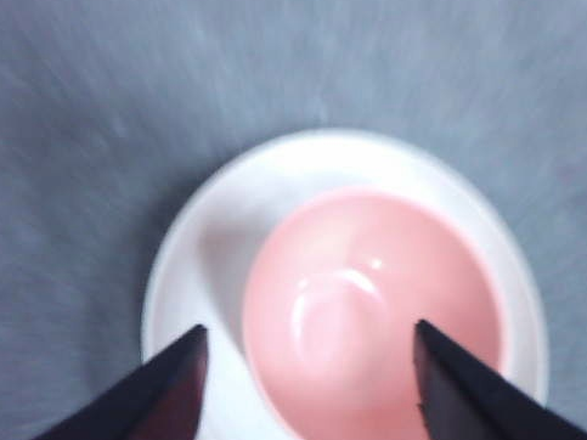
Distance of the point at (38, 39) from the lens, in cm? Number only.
29.9
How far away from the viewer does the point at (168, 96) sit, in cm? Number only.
30.7
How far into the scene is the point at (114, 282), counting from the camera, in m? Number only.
0.272
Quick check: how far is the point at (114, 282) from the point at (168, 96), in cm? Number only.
10.6
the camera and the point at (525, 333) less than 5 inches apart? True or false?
False
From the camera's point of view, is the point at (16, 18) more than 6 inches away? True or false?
True
